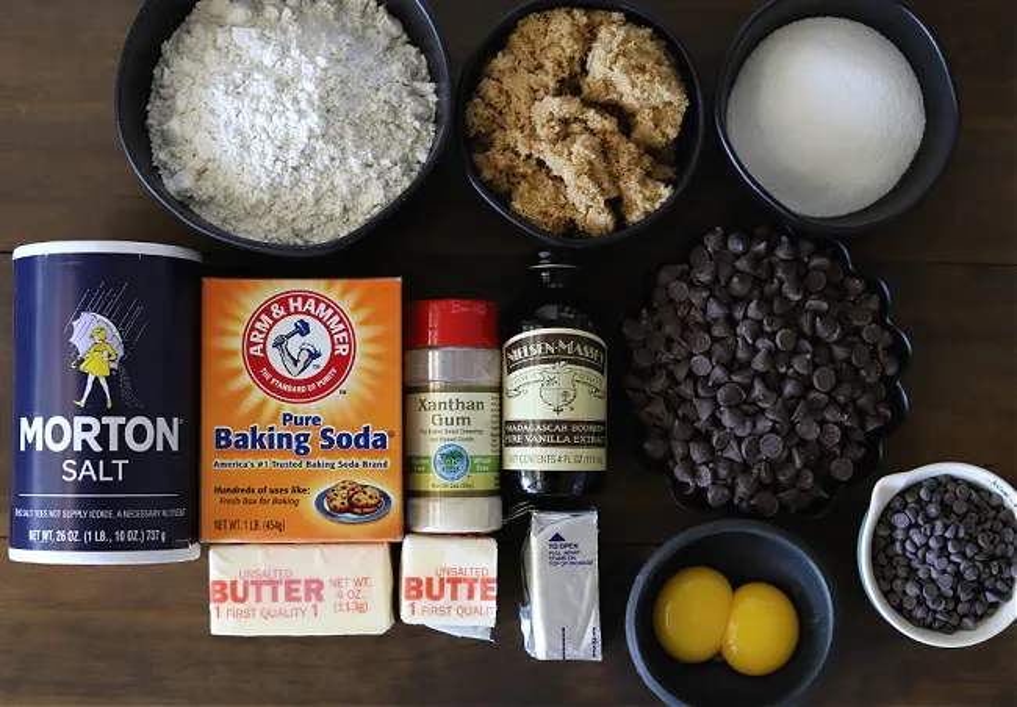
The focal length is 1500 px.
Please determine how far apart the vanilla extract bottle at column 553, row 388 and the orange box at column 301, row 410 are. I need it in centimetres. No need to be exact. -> From the vanilla extract bottle at column 553, row 388 to the orange box at column 301, row 410 it is 12cm.
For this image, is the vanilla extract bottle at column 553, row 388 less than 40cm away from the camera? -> no
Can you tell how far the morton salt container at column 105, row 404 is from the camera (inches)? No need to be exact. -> The camera is separated from the morton salt container at column 105, row 404 by 26in.
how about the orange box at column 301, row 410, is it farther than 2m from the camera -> no
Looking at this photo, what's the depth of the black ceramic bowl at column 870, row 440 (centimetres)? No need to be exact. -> The black ceramic bowl at column 870, row 440 sits 71cm from the camera.
